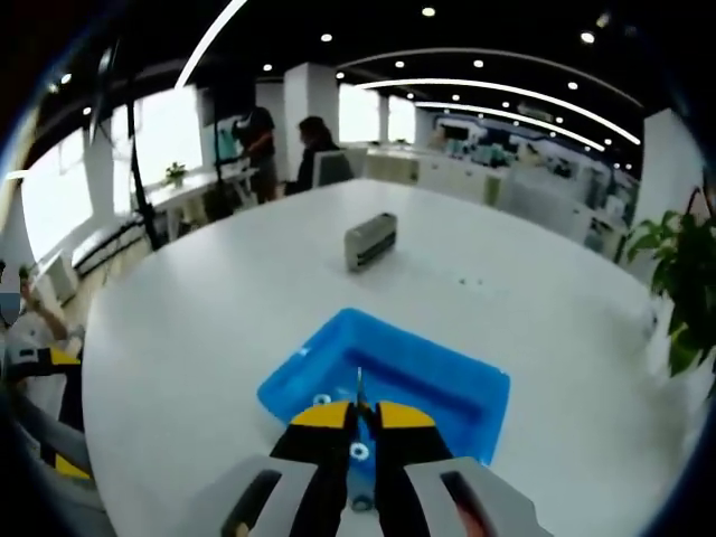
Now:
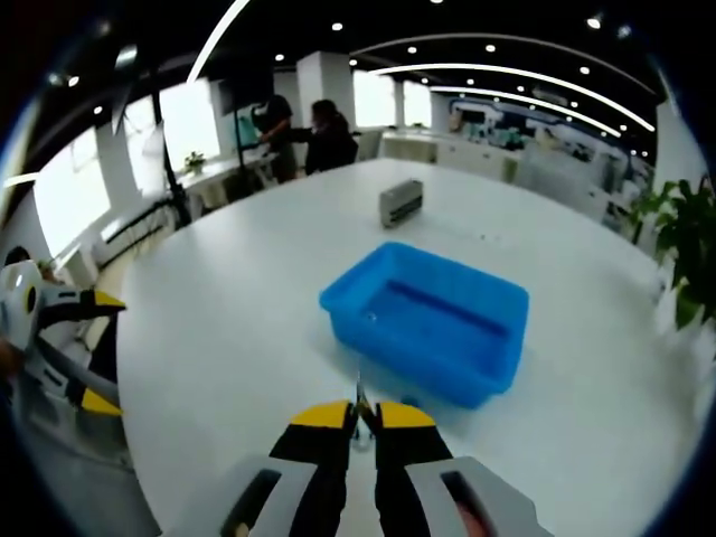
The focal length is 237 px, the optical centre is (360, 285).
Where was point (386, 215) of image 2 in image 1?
[353, 258]
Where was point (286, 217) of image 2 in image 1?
[249, 252]
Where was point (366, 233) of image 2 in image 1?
[330, 278]
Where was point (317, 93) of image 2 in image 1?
[302, 106]
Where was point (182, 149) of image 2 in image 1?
[163, 160]
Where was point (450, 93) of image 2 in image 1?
[435, 109]
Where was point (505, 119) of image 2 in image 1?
[488, 135]
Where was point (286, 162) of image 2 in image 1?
[267, 178]
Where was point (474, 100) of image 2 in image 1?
[459, 116]
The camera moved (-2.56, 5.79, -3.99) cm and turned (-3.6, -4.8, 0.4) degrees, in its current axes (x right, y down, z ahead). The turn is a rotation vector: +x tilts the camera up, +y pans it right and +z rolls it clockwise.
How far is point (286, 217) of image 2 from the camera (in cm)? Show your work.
Same point in image 1: (249, 252)
Lens distortion: too large to triangulate
Estimated depth ~ 49.3 cm
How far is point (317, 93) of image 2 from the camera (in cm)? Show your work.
Same point in image 1: (302, 106)
Lens distortion: too large to triangulate
Estimated depth ~ 291.3 cm
